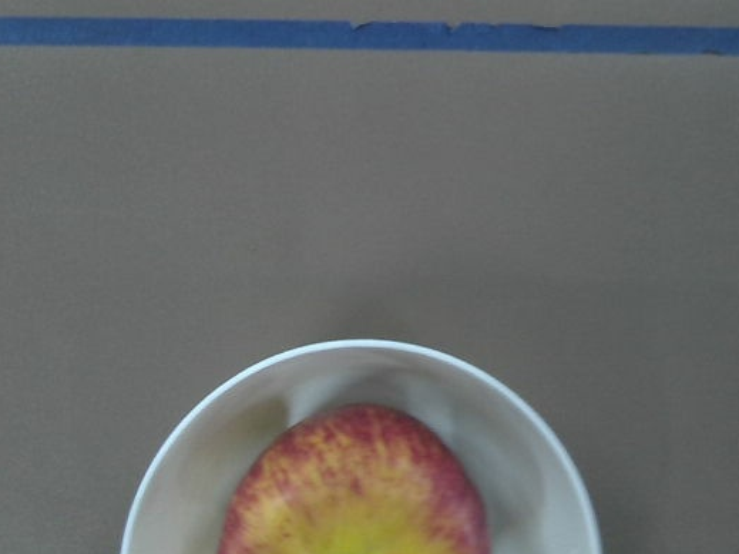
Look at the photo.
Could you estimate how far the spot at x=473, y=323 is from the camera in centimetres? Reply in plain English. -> The z-distance from the camera to the spot at x=473, y=323 is 21.8cm.
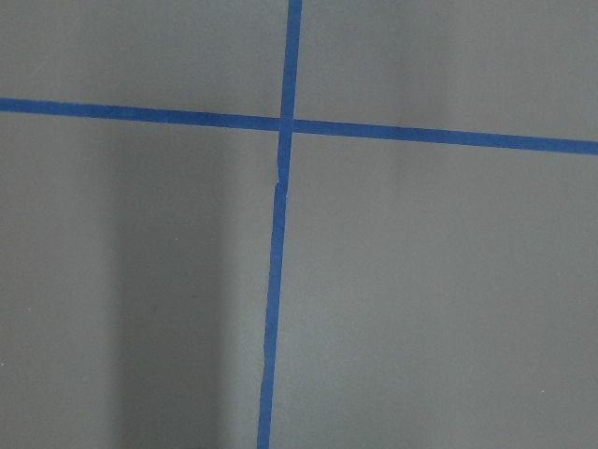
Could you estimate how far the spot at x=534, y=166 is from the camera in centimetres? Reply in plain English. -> The z-distance from the camera to the spot at x=534, y=166 is 33.8cm.
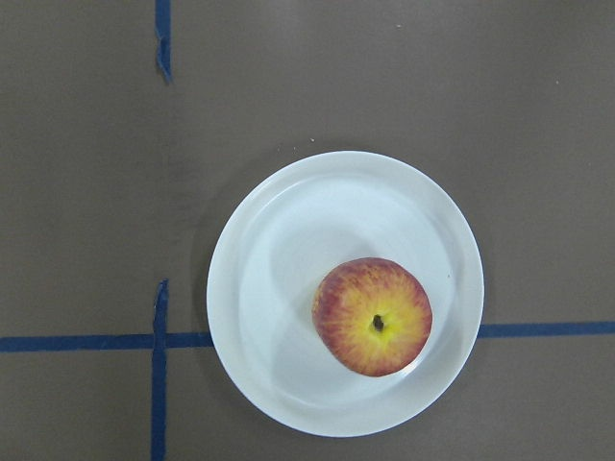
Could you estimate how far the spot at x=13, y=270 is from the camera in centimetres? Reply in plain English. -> The z-distance from the camera to the spot at x=13, y=270 is 28.1cm.
